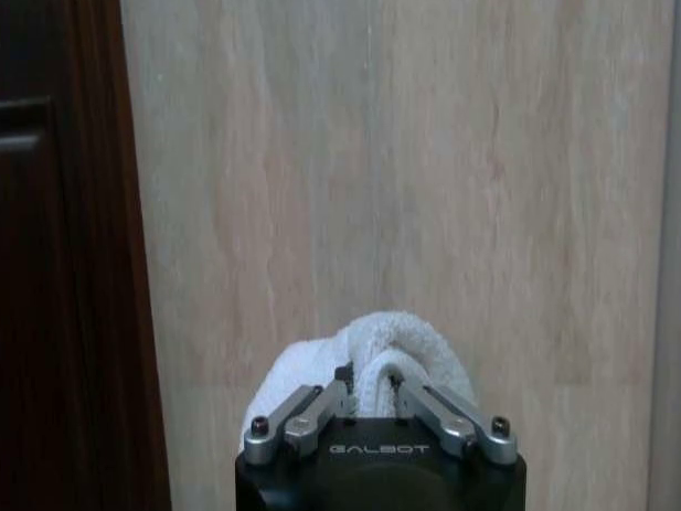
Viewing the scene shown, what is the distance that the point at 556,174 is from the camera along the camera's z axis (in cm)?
30.5

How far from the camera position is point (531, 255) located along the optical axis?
311mm

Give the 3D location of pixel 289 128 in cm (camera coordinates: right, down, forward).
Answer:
(-4.5, -8.4, 31.8)

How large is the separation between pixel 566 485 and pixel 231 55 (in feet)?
1.425

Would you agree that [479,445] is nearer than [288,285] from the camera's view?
Yes

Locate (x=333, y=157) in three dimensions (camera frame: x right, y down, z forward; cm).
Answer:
(-0.6, -6.5, 31.8)

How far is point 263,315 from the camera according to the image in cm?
33.4

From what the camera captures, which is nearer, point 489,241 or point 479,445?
point 479,445

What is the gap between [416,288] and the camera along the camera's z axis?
1.036 ft

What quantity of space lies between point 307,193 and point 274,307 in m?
0.084

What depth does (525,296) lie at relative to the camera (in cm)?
31.3

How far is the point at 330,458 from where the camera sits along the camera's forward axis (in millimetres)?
133

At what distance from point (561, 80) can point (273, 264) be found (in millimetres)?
276

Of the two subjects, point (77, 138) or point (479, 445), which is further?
point (77, 138)

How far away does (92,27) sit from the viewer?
33.9cm

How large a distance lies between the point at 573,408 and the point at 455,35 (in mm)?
276

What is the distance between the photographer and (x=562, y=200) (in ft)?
1.010
